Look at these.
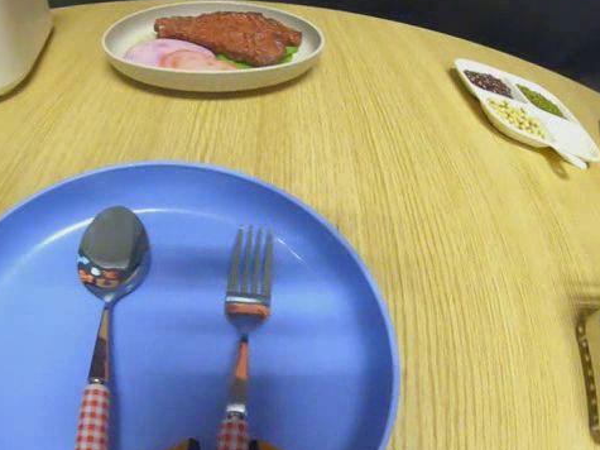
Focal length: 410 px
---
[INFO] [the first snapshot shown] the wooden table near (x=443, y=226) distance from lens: 25cm.
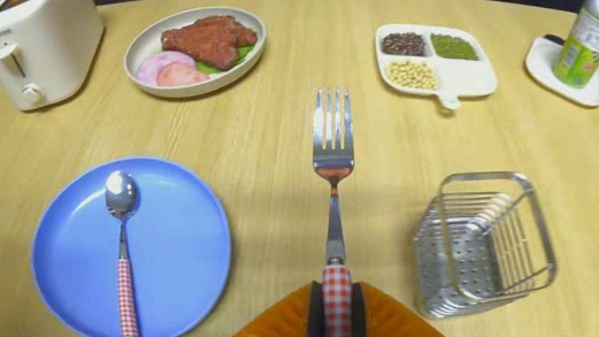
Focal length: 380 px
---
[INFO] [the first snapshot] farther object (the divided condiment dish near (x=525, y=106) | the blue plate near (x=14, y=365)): The divided condiment dish.
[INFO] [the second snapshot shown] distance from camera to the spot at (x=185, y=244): 32cm.
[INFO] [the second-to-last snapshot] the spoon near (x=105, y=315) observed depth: 17cm.
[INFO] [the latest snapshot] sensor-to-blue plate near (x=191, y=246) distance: 32cm.
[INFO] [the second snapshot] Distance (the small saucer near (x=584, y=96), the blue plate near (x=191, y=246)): 53cm.
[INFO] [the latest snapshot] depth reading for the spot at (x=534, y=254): 28cm.
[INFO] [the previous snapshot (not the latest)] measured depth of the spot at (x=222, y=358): 17cm.
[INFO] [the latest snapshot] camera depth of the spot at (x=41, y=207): 36cm.
